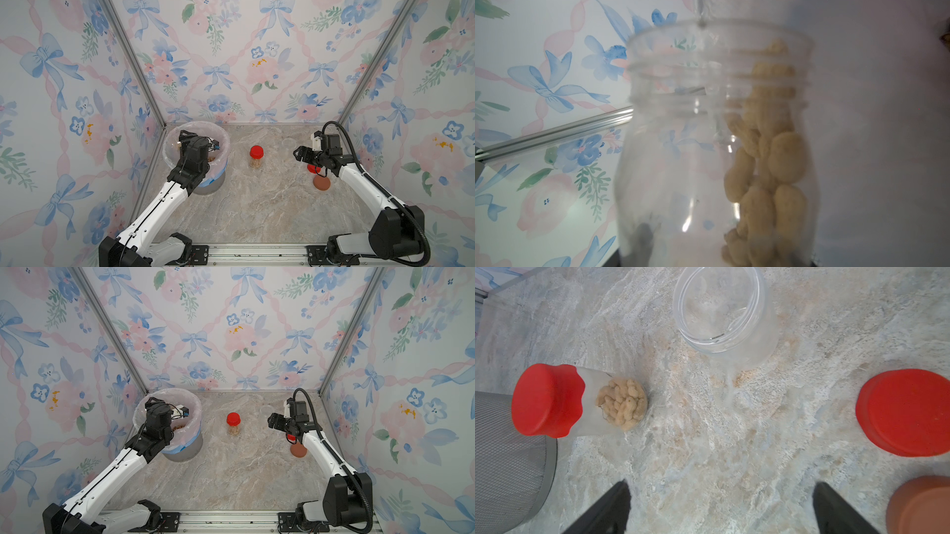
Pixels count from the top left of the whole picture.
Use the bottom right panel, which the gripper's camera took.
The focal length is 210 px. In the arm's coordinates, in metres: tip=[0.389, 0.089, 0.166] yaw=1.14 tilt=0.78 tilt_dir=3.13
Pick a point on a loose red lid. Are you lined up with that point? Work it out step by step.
Loose red lid: at (913, 411)
Spot straight below the gripper: (777, 454)
Error right in the image ≈ 0.114 m
Error up in the image ≈ 0.039 m
Image right, in the arm's axes = (cos(yaw), sin(yaw)) = (cos(1.14), sin(1.14)) = (0.418, 0.909)
Image up, in the arm's axes = (-sin(yaw), cos(yaw)) = (-0.909, 0.418)
Move = error right * image right + error up * image up = 0.114 * (0.418, 0.909) + 0.039 * (-0.909, 0.418) = (0.012, 0.120) m
Target = tip + move = (0.389, 0.089) + (0.012, 0.120) = (0.401, 0.209) m
Distance to move = sqrt(0.012^2 + 0.120^2) = 0.121 m
Lined up (within 0.02 m)? 0.121 >= 0.02, so no
